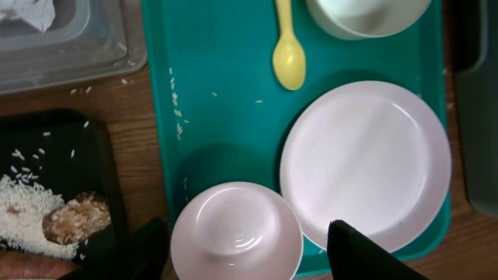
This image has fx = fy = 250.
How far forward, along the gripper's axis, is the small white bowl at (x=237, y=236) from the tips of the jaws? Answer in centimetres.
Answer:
12.1 centimetres
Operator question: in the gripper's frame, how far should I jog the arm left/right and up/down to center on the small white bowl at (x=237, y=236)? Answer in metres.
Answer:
0.012 metres to the left, then 0.133 metres down
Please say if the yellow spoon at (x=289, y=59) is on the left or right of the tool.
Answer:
right
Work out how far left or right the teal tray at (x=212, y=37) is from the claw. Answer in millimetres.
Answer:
38 millimetres to the left
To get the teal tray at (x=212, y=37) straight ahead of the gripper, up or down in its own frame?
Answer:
up
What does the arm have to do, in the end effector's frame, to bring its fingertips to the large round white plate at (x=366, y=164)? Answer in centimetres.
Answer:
13.0 centimetres to the right, then 7.5 centimetres down, then 16.9 centimetres forward
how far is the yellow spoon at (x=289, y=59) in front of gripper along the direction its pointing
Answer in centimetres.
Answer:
19.5 centimetres
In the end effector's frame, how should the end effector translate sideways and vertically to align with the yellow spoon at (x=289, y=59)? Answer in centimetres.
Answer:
4.1 centimetres to the right, then 3.4 centimetres up
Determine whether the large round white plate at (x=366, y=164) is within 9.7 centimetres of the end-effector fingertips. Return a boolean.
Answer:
false
